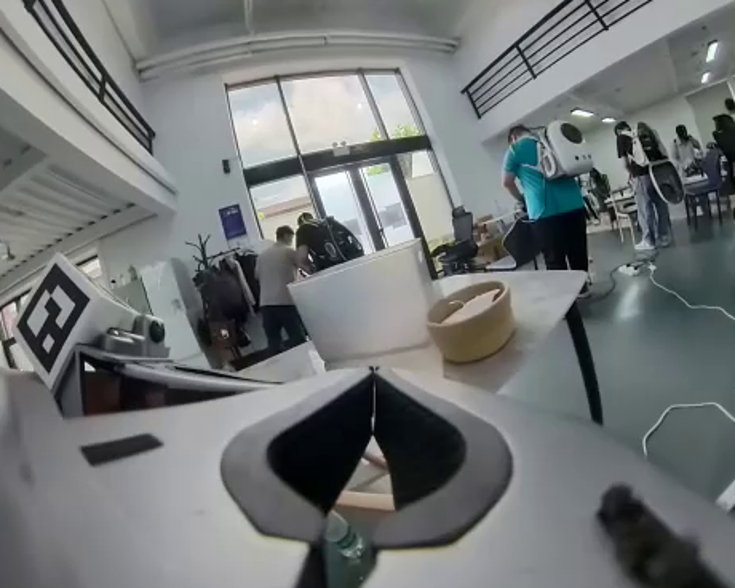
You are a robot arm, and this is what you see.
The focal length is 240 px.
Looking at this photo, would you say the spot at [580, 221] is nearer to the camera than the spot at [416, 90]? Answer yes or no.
yes
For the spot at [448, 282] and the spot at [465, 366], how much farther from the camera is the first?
0.68 meters
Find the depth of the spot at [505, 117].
3.44 meters
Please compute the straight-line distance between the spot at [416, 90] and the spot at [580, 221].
4.33 meters
